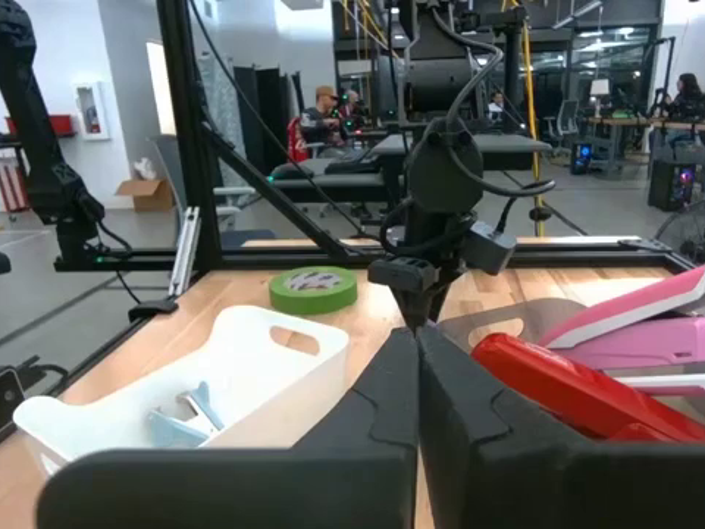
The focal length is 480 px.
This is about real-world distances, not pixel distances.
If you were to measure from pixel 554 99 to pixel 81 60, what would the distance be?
181.68 inches

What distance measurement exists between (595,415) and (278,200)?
1.843 ft

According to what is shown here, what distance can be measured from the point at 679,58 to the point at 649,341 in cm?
572.5

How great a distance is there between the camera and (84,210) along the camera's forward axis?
0.794m

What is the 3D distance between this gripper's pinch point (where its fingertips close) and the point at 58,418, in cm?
30.0

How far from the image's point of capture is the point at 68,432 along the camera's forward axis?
31.6cm

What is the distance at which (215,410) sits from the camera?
15.43 inches

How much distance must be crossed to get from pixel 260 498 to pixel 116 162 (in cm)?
494.9

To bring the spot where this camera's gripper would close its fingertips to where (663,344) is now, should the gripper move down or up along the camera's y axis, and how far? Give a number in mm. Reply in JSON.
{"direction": "down", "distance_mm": 33}

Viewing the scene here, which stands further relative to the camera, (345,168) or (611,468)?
(345,168)

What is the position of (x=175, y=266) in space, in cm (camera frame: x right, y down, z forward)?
(-26.5, 0.4, 72.7)

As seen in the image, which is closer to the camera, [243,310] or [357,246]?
[243,310]

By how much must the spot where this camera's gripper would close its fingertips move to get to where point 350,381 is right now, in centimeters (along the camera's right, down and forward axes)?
(-1.7, 9.2, 34.6)

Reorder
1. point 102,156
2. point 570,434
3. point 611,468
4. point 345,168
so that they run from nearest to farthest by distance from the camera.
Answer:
point 611,468 → point 570,434 → point 345,168 → point 102,156

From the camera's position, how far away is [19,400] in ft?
1.368

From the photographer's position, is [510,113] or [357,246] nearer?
[357,246]

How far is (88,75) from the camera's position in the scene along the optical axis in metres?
4.182

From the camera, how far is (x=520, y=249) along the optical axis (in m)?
0.783

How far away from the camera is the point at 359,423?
0.063m

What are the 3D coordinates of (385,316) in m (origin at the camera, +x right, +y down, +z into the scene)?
(0.042, 0.065, 0.595)

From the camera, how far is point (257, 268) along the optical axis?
796 mm

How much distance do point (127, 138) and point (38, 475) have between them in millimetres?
4611

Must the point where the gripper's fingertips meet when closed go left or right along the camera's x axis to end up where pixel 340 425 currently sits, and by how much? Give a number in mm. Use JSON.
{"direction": "left", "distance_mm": 17}

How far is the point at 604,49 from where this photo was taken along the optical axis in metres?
4.852

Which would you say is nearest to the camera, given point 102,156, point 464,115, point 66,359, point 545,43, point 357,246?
point 464,115

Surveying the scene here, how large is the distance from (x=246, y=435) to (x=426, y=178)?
236 millimetres

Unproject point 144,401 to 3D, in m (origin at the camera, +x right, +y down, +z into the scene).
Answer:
(-0.159, 0.105, 0.370)
